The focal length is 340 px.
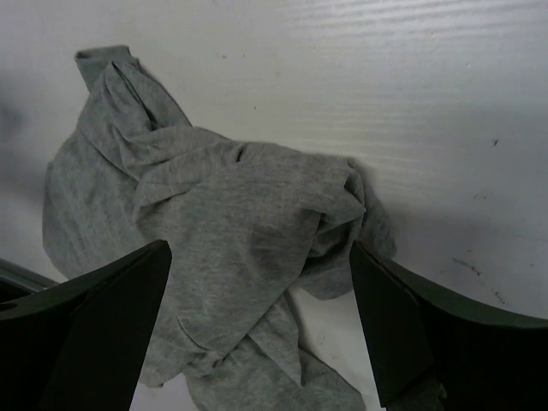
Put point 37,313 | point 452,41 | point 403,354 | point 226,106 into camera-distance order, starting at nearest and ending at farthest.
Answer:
point 37,313 < point 403,354 < point 452,41 < point 226,106

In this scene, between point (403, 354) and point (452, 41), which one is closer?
point (403, 354)

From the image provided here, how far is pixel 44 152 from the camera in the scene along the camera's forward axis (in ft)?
1.046

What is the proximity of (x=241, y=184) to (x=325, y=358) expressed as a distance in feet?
0.492

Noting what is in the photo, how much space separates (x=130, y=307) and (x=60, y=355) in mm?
35

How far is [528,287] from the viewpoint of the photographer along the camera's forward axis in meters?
0.169

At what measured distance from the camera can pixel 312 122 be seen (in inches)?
7.43

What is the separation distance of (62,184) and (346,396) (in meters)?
0.265

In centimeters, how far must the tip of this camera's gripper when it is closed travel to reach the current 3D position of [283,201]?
3.7

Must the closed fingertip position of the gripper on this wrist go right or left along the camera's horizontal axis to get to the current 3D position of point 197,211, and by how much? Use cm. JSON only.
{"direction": "left", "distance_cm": 4.1}

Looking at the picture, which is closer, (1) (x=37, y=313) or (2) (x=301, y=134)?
(1) (x=37, y=313)

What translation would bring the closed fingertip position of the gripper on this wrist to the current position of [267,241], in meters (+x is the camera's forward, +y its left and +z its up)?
(0.041, -0.003, -0.001)

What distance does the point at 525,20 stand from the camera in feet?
0.437

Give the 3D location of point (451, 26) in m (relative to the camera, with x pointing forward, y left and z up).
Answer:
(0.144, -0.077, 0.080)

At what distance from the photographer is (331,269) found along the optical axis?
200 mm

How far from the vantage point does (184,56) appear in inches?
8.29

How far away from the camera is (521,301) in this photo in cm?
17.3

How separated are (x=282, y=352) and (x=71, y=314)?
0.186 m

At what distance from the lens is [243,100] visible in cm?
20.3

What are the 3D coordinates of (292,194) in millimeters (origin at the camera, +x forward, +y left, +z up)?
(175, -9, 8)

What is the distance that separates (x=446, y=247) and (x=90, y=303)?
6.68 inches

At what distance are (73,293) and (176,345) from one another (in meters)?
0.169

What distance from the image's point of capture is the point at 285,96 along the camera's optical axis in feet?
0.624

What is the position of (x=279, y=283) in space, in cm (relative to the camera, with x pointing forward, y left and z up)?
(20.4, -0.3, -4.4)

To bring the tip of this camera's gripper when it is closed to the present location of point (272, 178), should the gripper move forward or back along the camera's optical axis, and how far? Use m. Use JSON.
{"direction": "forward", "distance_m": 0.035}

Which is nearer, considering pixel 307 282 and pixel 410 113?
pixel 410 113

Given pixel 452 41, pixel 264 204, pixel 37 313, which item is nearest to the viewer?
pixel 37 313
